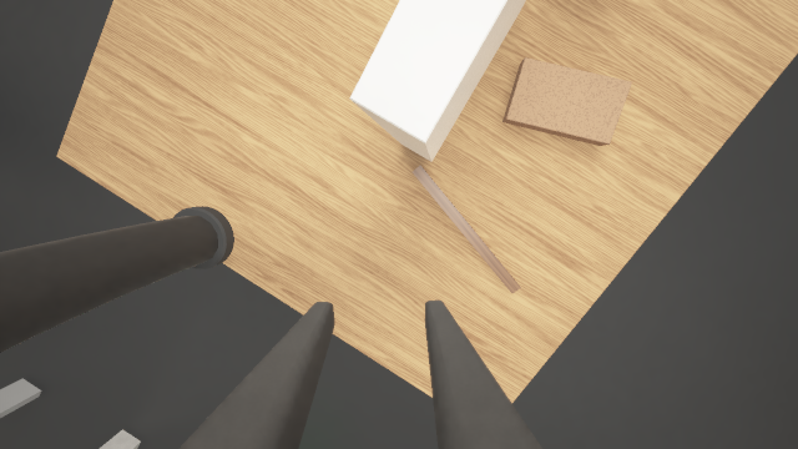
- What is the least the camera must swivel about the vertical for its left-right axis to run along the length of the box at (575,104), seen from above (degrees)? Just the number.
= 14
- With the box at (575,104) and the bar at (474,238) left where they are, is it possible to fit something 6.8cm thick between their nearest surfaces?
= yes
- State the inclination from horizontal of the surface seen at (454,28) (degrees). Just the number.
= 0
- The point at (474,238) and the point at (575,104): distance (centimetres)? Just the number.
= 19.3
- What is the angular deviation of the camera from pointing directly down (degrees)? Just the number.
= 11
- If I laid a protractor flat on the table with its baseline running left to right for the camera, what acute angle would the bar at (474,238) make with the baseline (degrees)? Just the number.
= 50
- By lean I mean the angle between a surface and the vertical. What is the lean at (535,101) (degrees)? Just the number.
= 90
